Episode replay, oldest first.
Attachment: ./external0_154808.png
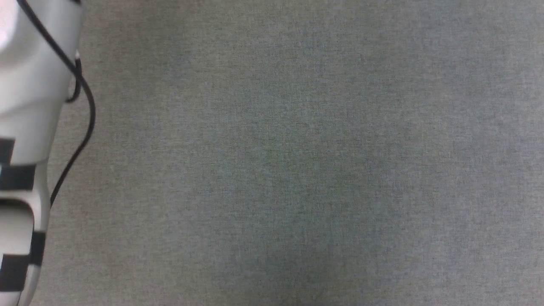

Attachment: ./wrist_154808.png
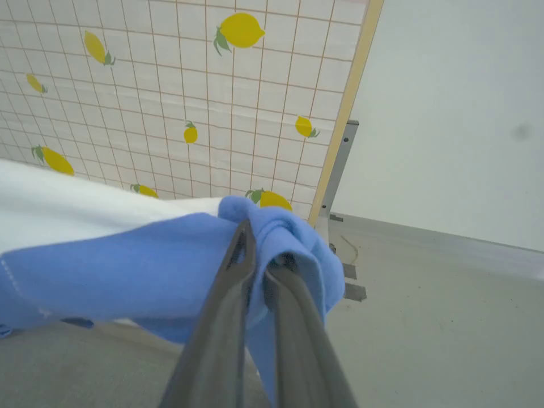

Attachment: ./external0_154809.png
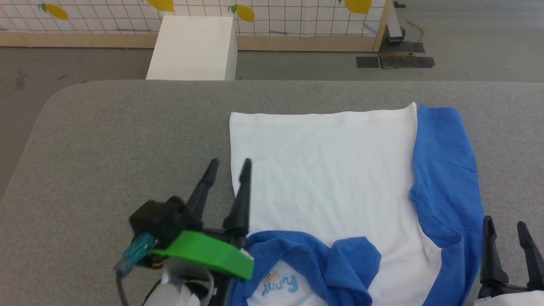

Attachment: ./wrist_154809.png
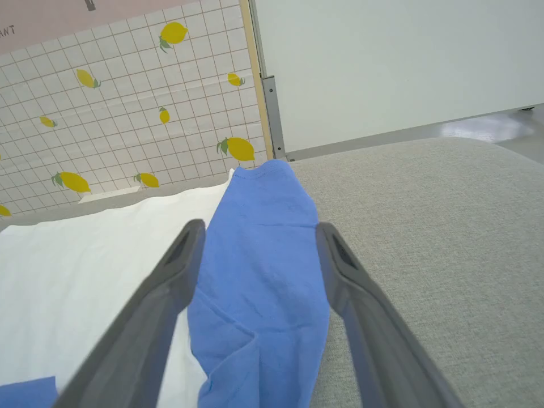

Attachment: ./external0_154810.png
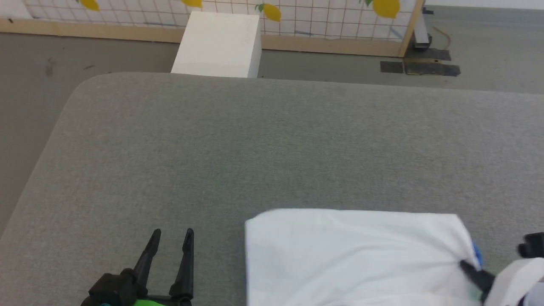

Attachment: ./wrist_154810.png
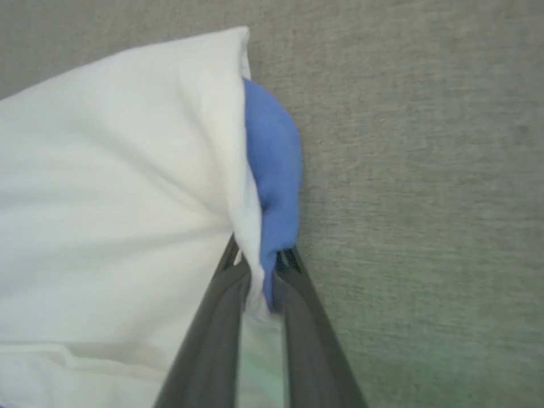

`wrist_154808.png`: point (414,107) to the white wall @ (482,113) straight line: 14.3 centimetres
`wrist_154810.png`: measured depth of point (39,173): 14.6 centimetres
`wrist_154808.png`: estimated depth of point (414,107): 64.6 centimetres
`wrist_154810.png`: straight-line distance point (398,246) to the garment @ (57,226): 17.1 centimetres
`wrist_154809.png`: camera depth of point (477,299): 19.9 centimetres
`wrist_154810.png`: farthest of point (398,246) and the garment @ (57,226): the garment @ (57,226)
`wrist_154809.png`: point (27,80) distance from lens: 72.4 centimetres
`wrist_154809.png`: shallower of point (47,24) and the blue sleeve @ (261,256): the blue sleeve @ (261,256)
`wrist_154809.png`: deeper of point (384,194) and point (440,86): point (440,86)
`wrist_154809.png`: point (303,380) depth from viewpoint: 15.2 centimetres
